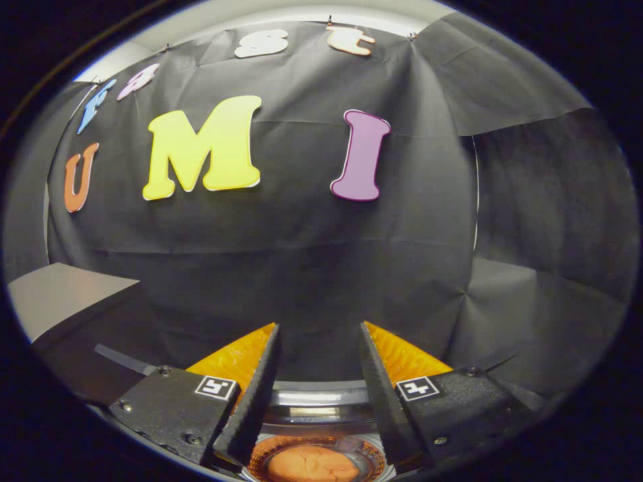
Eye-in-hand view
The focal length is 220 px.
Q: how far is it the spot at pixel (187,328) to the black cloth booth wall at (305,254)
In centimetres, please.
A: 50.8
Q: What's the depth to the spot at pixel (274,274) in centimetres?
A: 56.5
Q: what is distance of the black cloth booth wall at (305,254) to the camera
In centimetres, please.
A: 56.3
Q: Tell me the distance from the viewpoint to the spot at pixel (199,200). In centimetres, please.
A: 49.0
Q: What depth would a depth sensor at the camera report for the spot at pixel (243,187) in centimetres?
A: 50.0
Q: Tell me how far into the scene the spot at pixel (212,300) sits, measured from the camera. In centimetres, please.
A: 55.6
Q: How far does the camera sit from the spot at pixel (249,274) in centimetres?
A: 55.5
